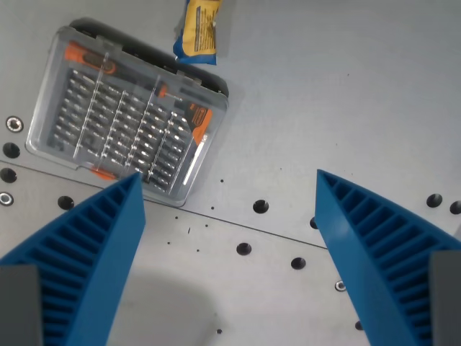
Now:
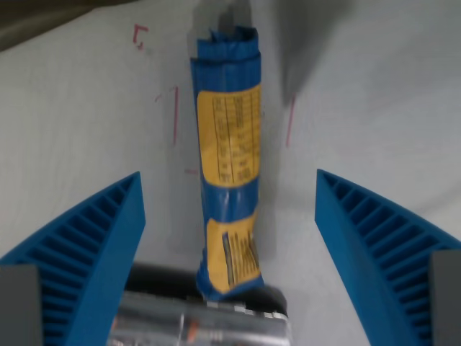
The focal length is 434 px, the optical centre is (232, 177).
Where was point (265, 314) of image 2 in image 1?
[213, 91]
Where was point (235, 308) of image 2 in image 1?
[194, 81]
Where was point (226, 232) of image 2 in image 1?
[199, 6]
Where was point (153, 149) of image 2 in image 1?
out of view
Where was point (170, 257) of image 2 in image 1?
[157, 38]
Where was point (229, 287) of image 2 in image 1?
[194, 54]
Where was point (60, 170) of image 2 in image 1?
out of view
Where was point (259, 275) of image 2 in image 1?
[214, 54]
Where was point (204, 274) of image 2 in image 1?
[179, 42]
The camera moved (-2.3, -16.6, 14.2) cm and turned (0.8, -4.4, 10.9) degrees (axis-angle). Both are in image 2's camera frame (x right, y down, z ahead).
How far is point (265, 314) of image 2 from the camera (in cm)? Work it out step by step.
Same point in image 1: (213, 91)
Lens distortion: small
Corrected for the turn = (213, 91) rotated by (-0.8, 4.4, -10.9) degrees = (231, 99)
Shift in y = 99 - 314 = -215 px
Pixels from centre = 99 - 177 = -78 px
Depth = (focal length × move down - pixels from centre × move ahead) / shift = (434 × (-16.6) - (-78) × 14.2) / (-215) = (-7204.4 - (-1107.6)) / (-215) = -6096.8 / (-215) = 28.4 cm
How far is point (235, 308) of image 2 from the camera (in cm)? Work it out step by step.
Same point in image 1: (194, 81)
Lens distortion: small
Corrected for the turn = (194, 81) rotated by (-0.8, 4.4, -10.9) degrees = (211, 93)
Shift in y = 93 - 308 = -215 px
Pixels from centre = 93 - 177 = -84 px
Depth = (focal length × move down - pixels from centre × move ahead) / shift = (434 × (-16.6) - (-84) × 14.2) / (-215) = (-7204.4 - (-1192.8)) / (-215) = -6011.6 / (-215) = 28.0 cm
